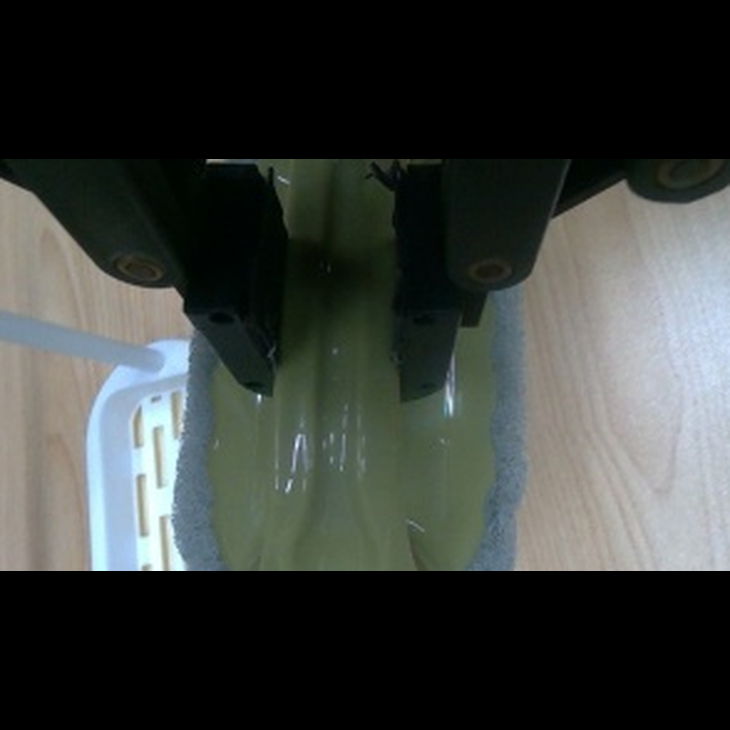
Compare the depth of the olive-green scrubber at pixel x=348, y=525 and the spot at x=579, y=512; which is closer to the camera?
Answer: The olive-green scrubber at pixel x=348, y=525.
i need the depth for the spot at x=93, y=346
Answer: 16.2 centimeters.
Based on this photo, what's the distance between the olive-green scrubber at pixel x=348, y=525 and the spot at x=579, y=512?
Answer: 10.0 centimeters.
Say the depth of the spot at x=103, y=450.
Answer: 19.5 centimeters.
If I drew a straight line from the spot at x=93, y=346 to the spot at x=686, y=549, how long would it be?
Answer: 18.1 centimeters.
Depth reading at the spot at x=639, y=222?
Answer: 16.7 centimeters.
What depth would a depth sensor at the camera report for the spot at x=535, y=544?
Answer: 16.1 centimeters.
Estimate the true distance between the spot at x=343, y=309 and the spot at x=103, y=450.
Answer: 14.2 centimeters.
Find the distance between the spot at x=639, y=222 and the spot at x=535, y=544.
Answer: 10.7 centimeters.
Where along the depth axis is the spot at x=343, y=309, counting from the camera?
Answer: 9.1 centimeters.
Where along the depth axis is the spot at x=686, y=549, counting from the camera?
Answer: 14.7 centimeters.
